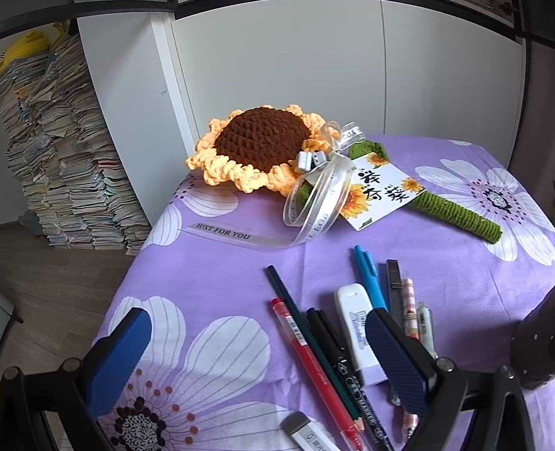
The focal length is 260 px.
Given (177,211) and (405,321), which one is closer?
(405,321)

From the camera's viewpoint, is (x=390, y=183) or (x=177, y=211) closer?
(x=390, y=183)

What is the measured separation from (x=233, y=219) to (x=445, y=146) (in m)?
0.418

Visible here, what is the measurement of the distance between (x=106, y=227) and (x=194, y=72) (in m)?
0.810

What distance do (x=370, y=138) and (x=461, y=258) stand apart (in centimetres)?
29.2

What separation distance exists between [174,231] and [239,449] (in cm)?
23.7

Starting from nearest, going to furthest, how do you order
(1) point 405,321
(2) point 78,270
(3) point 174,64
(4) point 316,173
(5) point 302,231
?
(1) point 405,321 < (5) point 302,231 < (4) point 316,173 < (3) point 174,64 < (2) point 78,270

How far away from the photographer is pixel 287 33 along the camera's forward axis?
483 millimetres

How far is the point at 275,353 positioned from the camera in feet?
0.543

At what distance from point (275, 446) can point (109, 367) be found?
11.6cm

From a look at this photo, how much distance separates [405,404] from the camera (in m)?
0.065

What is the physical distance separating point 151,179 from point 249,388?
2.333 ft

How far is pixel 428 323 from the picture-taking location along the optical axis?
0.515 ft

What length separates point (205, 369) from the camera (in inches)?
6.21

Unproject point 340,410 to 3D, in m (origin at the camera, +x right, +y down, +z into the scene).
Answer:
(0.040, 0.111, 0.122)

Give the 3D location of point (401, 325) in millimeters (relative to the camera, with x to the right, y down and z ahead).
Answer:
(93, 72, 163)

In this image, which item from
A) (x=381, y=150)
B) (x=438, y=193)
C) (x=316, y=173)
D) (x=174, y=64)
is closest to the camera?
(x=316, y=173)

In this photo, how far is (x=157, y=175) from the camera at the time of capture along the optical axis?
2.267 feet

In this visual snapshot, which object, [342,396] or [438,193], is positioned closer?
[342,396]

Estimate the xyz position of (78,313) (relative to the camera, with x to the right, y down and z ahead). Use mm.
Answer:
(-842, 367, 798)

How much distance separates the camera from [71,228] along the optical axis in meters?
0.997

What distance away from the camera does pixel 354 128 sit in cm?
31.8

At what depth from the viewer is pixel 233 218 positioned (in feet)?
0.954
